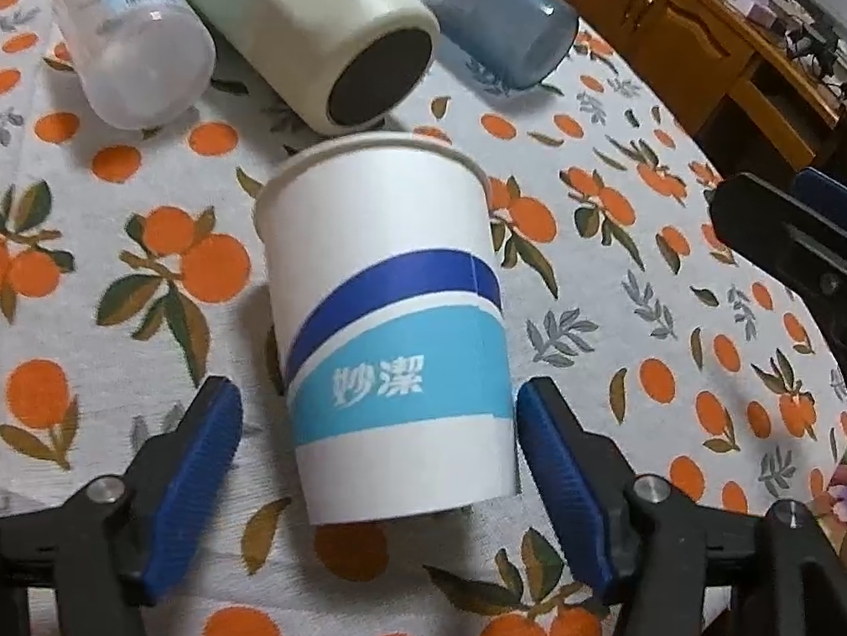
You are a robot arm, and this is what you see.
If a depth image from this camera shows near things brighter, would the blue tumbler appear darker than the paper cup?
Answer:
yes
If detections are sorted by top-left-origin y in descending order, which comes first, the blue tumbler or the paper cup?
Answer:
the paper cup
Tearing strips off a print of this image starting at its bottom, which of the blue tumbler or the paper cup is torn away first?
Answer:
the paper cup
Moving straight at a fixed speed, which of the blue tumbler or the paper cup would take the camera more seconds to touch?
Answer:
the blue tumbler
